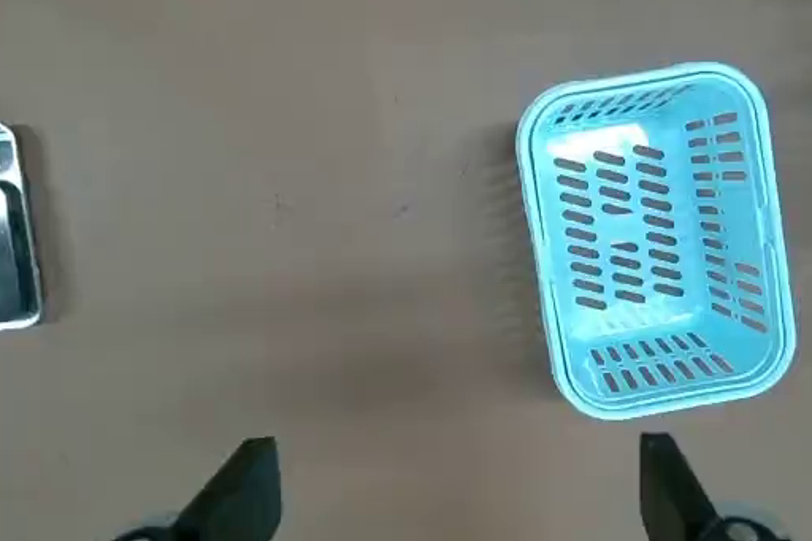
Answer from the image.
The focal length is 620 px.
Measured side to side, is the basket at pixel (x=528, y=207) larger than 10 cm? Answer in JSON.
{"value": true}
